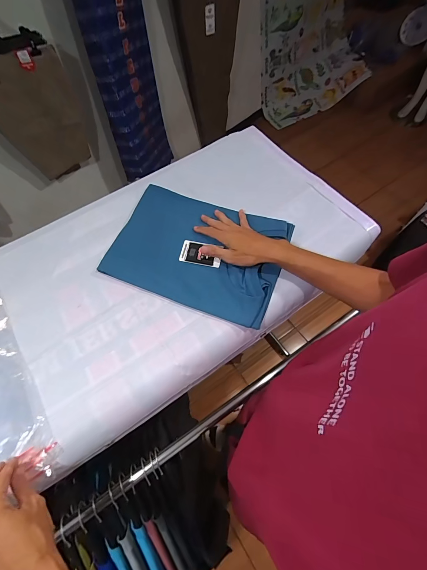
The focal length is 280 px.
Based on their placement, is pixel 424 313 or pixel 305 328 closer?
pixel 424 313

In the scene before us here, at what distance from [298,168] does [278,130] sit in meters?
1.824

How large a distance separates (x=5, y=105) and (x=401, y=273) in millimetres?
1468

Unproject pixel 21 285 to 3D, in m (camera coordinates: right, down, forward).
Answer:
(-0.394, -0.002, 0.549)

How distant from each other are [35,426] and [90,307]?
210 mm

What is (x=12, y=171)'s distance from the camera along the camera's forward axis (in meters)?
1.325

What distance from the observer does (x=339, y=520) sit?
202 millimetres

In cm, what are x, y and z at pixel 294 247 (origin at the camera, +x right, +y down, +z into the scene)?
(14.5, -7.0, 52.0)

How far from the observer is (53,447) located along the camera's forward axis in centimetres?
43.0

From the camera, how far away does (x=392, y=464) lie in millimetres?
186

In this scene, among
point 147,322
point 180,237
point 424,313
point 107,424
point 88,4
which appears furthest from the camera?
point 88,4

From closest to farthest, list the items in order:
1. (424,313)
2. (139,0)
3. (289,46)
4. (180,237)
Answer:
(424,313) → (180,237) → (139,0) → (289,46)

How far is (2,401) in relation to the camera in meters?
0.461

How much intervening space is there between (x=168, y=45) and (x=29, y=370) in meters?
1.804

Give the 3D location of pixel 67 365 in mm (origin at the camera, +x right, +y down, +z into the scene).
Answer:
(-262, 141, 492)

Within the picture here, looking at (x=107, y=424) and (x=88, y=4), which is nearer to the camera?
(x=107, y=424)

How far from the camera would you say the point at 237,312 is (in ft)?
1.685

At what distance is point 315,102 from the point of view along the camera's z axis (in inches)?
86.14

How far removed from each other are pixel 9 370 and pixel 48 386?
3.33 inches

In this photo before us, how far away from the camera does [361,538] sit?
0.593ft

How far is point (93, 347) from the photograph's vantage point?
0.509m

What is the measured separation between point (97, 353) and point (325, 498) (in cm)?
40.9

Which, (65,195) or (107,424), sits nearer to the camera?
(107,424)
